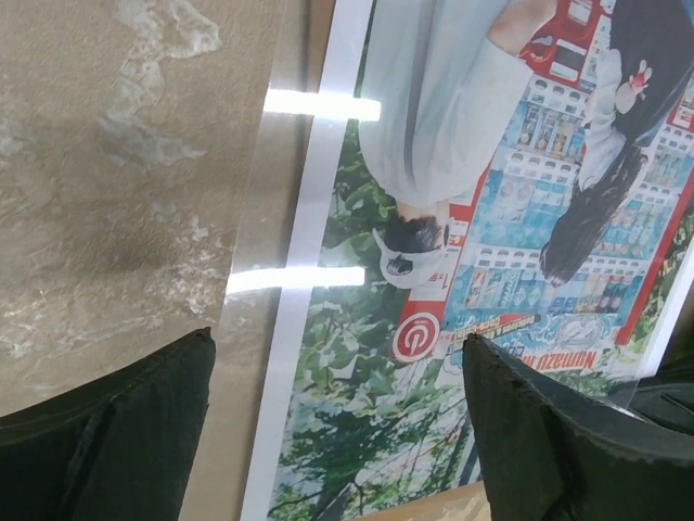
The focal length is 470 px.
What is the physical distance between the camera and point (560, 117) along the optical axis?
0.224 meters

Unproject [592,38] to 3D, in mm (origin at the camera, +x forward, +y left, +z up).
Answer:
(214, -116, 104)

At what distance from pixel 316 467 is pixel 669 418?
271mm

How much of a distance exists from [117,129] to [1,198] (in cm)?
3.9

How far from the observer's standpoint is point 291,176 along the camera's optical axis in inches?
7.04

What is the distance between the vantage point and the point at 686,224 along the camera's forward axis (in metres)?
0.306

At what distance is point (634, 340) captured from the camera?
336 mm

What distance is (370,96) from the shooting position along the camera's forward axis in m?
0.178

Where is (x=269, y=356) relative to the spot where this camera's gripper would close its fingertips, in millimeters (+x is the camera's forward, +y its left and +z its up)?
(58, 31, -17)

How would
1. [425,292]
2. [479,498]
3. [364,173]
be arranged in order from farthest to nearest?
[479,498], [425,292], [364,173]

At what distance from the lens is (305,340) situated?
210mm

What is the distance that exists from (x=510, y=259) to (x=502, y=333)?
1.89 inches

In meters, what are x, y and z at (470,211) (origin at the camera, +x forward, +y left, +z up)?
(0.221, -0.059, 0.023)

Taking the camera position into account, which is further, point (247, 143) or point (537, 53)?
point (537, 53)

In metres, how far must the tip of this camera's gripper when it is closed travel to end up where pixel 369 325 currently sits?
0.076

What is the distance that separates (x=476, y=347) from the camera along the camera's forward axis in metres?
0.130

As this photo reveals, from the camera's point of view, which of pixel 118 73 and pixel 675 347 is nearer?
pixel 118 73

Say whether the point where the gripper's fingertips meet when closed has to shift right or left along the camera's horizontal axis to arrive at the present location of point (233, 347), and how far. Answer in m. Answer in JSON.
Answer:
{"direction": "left", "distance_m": 0.045}

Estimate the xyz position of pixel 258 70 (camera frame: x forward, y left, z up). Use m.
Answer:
(0.160, 0.030, 0.065)

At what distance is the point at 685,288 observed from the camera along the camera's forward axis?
33.4cm

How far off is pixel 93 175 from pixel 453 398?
0.217 meters

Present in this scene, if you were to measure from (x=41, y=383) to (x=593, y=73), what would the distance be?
272mm

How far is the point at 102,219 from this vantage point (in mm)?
157

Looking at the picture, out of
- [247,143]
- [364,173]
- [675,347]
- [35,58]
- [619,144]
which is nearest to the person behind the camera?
[35,58]

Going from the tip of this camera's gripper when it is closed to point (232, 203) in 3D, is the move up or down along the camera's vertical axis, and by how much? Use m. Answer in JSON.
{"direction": "up", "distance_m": 0.047}

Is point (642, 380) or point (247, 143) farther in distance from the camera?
point (642, 380)
